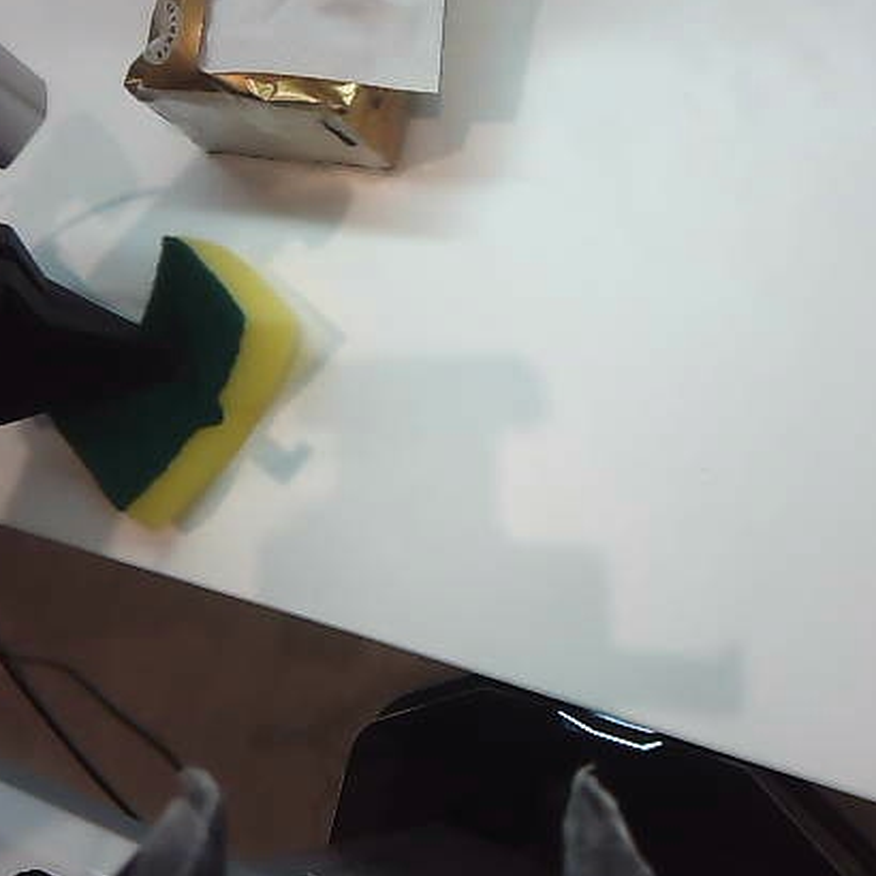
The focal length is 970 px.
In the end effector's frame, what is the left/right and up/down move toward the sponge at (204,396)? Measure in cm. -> left 10.7 cm, down 10.9 cm
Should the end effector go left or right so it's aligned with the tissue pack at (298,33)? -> left
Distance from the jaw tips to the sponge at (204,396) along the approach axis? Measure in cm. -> 25.9 cm
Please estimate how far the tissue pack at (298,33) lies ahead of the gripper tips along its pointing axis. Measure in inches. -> 11.9 in
